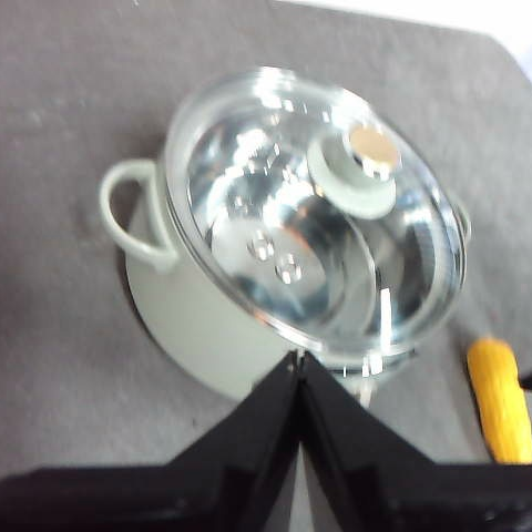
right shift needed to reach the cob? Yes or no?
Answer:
Yes.
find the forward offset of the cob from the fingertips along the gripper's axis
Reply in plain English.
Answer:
In the gripper's forward direction, the gap from the tips to the cob measures 0.297 meters.
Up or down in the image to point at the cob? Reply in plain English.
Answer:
To line up on the cob, the camera view shows the gripper should go down.
